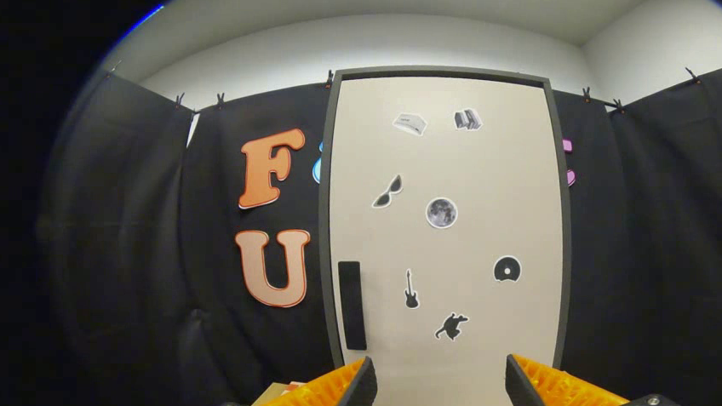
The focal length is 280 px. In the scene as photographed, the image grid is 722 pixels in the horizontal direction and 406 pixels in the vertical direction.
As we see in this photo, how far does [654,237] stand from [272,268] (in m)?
1.428

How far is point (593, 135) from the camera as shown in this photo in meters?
0.862

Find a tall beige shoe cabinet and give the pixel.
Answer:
[444, 260]

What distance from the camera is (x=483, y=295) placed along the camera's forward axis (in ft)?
1.026

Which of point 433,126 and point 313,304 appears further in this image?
point 313,304

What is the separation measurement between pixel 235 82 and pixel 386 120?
120.4cm

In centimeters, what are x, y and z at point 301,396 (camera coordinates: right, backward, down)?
(-3.3, -9.1, 9.1)

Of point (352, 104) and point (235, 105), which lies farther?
point (235, 105)

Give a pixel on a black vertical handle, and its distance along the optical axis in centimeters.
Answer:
[351, 305], 33.4 centimeters

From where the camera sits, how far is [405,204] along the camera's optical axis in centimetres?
35.2

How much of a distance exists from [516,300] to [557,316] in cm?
7.4

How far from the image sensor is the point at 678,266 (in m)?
0.447

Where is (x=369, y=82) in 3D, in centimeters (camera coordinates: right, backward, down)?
(0.1, -39.4, -21.3)

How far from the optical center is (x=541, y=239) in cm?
30.9

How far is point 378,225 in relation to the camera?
354mm

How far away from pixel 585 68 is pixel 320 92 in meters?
1.333

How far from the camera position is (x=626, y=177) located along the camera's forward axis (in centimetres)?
75.3

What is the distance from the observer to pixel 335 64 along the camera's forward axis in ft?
3.617

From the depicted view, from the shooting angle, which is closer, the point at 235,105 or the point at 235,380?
the point at 235,380
